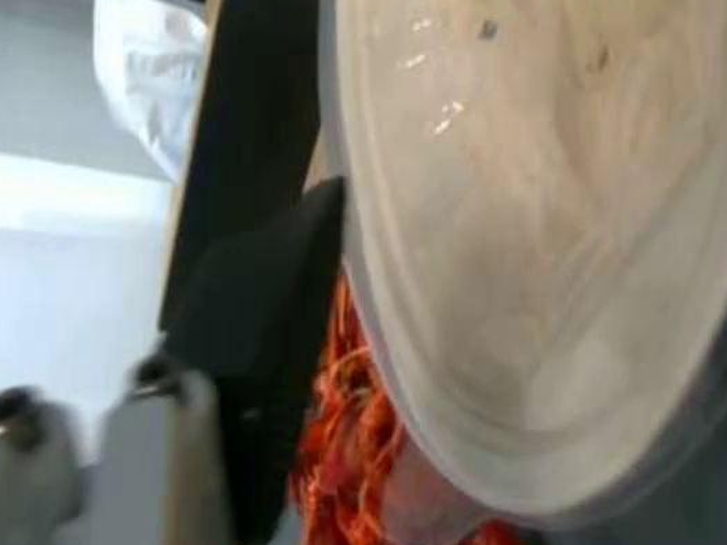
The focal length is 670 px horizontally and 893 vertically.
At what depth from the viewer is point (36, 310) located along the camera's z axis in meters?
0.611

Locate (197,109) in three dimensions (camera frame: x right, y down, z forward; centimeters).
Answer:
(-10.3, -7.8, 43.4)

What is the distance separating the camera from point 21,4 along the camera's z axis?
646 mm

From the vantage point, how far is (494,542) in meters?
0.209

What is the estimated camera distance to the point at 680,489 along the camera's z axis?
6.62 inches

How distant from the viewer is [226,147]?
1.473 ft

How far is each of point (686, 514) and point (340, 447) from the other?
177mm

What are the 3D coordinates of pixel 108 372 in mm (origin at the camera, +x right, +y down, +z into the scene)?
(-235, 68, 668)

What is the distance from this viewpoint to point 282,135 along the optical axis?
455 mm

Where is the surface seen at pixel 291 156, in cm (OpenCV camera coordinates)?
(-4.8, -6.1, 46.4)

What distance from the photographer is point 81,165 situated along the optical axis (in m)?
0.591

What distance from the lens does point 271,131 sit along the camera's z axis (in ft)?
1.478

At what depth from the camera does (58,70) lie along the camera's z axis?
62.7 cm
